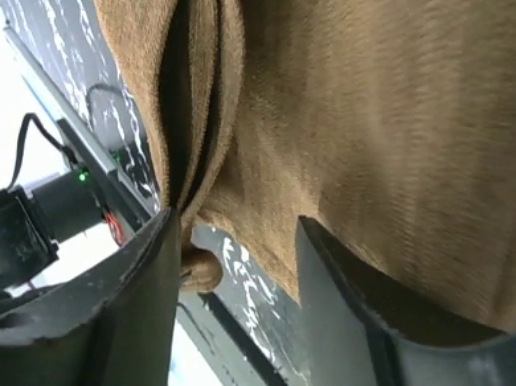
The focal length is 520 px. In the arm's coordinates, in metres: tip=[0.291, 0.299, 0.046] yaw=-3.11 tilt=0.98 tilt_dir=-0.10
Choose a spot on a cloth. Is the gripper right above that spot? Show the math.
Cloth: pixel (376, 33)
Where the gripper would land: (306, 183)
Offset right in the image: about 0.017 m
Offset up in the image: about 0.059 m
Image right, in the arm's axes = (cos(yaw), sin(yaw)) = (cos(-3.11), sin(-3.11)) = (-1.000, -0.032)
Image up, in the arm's axes = (-sin(yaw), cos(yaw)) = (0.032, -1.000)
Move = offset right * image right + offset up * image up = 0.017 * (-1.000, -0.032) + 0.059 * (0.032, -1.000) = (-0.015, -0.060) m
Goal = tip + move = (0.291, 0.299) + (-0.015, -0.060) = (0.276, 0.239) m
Length of the move = sqrt((-0.015)^2 + (-0.060)^2) = 0.062 m
Lined up (within 0.02 m)? 0.062 >= 0.02, so no
